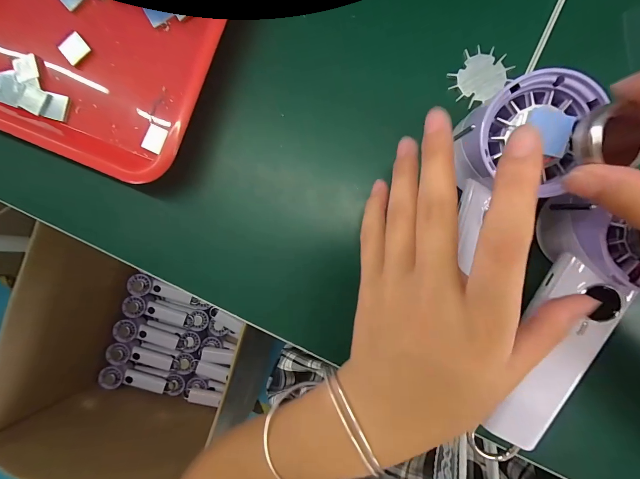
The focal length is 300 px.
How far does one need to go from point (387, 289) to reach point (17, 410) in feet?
2.58

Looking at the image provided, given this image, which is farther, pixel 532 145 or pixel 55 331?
pixel 55 331

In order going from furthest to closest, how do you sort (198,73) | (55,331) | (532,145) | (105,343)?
1. (105,343)
2. (55,331)
3. (198,73)
4. (532,145)

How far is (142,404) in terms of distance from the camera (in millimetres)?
750

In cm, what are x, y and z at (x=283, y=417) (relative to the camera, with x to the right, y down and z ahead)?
(-2.5, 12.5, 20.6)

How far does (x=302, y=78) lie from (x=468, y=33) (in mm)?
302

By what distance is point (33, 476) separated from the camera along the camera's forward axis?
22.01 inches

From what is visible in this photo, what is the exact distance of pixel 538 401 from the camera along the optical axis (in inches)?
7.12

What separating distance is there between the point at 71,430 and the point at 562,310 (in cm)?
85.8

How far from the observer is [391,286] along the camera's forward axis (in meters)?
0.15

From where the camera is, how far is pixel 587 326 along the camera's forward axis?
0.17m

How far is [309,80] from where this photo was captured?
53.3 centimetres

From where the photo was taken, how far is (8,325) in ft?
1.59

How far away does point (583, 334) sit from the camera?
0.17 metres

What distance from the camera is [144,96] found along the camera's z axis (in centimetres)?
23.3

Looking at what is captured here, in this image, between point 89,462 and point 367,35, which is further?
point 89,462

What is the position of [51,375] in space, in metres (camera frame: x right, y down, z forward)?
(-0.570, 0.289, 0.627)

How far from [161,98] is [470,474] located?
0.44 meters

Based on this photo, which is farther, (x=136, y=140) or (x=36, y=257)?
(x=36, y=257)

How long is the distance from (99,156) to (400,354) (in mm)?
240

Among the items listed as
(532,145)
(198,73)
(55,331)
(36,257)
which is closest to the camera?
(532,145)

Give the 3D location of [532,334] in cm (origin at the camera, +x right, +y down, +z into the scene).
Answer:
(10.6, 4.7, 14.6)

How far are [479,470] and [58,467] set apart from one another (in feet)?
2.58
